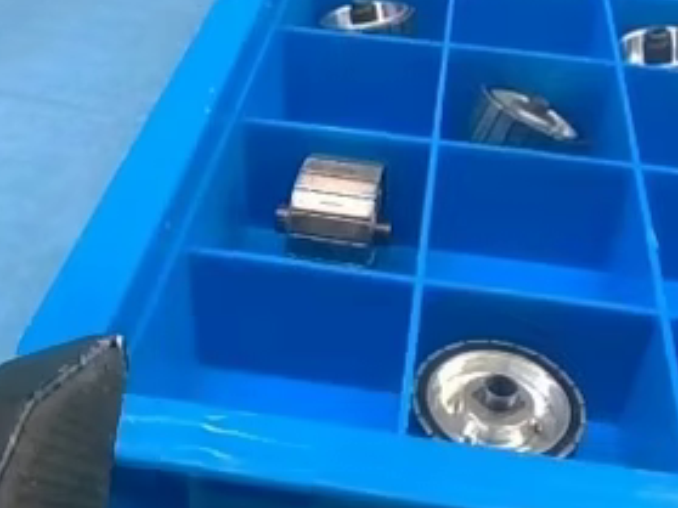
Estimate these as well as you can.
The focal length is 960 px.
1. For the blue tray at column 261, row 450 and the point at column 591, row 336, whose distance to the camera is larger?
The point at column 591, row 336
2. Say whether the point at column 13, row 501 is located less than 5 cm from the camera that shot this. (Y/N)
N
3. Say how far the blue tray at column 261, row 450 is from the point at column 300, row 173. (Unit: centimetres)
Around 11.0 cm
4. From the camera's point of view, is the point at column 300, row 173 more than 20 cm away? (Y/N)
Y
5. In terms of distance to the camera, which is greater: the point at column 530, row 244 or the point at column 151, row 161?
The point at column 530, row 244
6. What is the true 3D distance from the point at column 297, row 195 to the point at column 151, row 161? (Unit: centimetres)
Around 4.4 cm
